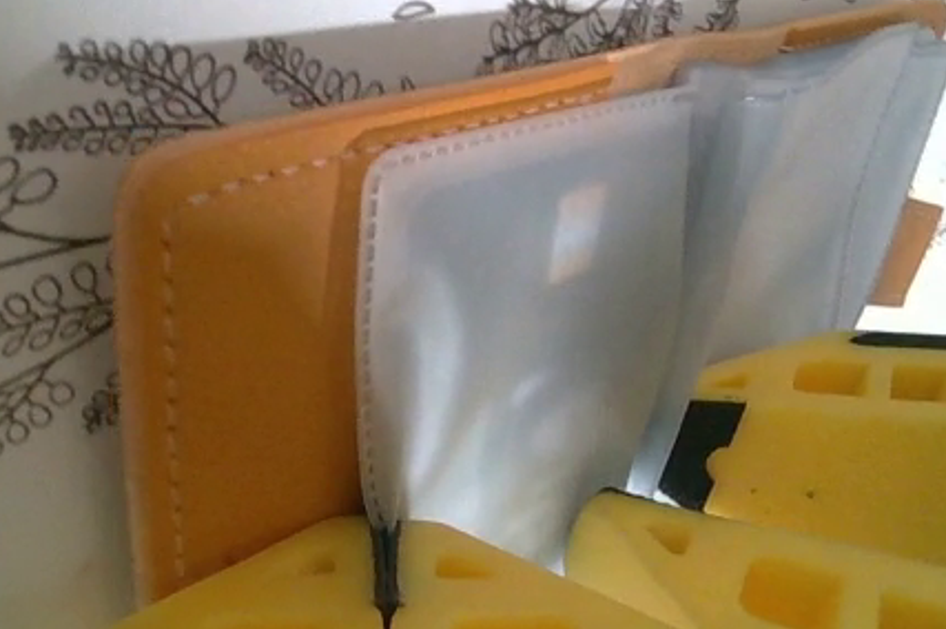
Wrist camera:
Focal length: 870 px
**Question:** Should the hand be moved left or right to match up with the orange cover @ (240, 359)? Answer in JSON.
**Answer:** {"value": "left"}

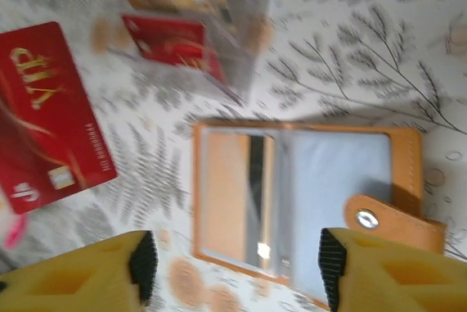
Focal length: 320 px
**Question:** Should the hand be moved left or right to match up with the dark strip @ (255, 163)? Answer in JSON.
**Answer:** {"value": "right"}

